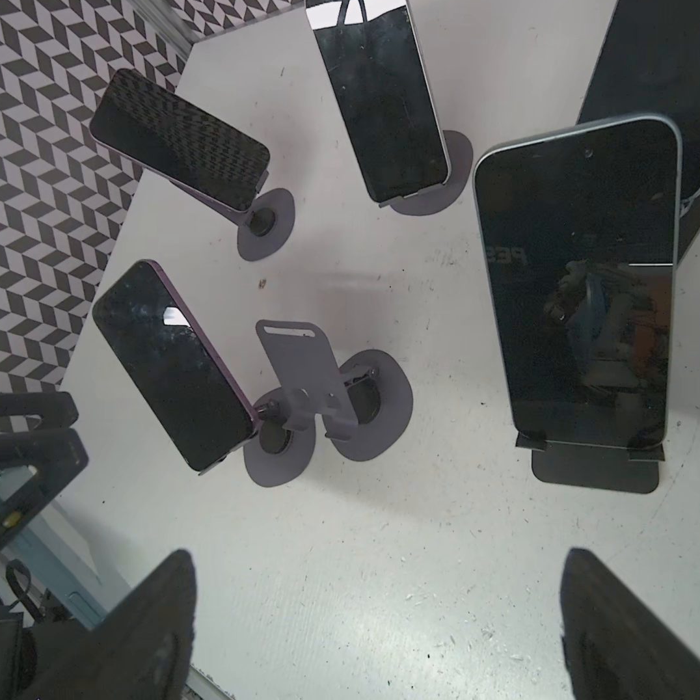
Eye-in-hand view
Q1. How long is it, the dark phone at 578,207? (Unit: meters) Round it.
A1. 0.14 m

